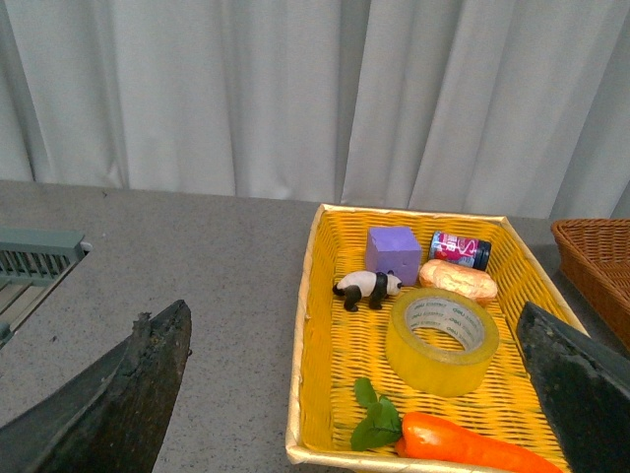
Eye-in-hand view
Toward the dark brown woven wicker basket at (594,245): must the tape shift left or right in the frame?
right
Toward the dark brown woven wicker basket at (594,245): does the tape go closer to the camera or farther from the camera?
farther
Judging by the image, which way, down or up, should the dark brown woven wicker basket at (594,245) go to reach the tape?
down
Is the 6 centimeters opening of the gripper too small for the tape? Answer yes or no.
yes
